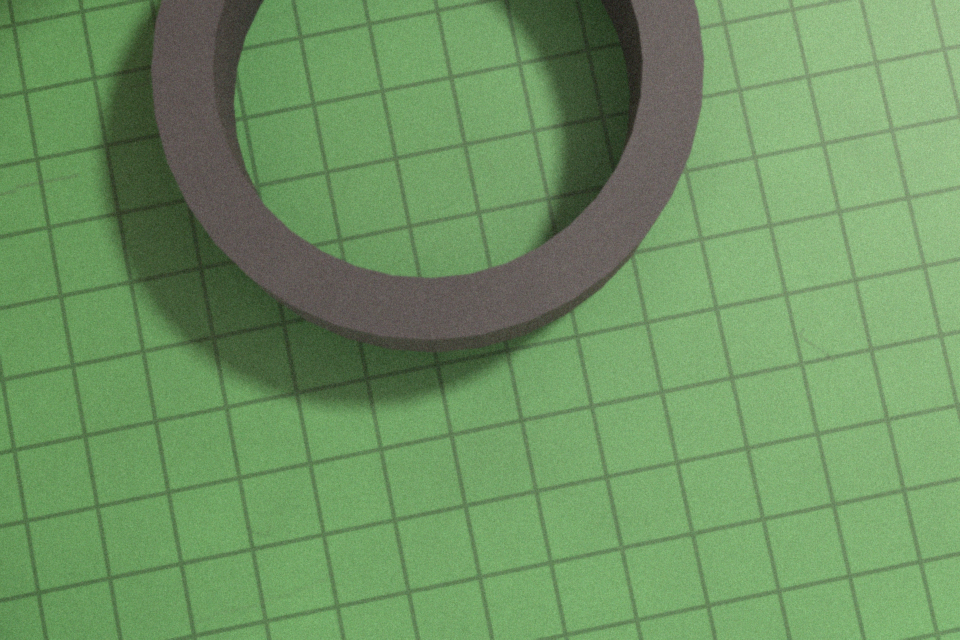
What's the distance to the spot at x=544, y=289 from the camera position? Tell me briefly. Looks like 10.6 in.
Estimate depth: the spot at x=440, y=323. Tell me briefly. It's 10.6 in away.
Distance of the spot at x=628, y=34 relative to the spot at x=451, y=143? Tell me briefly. Roughly 1.5 in.
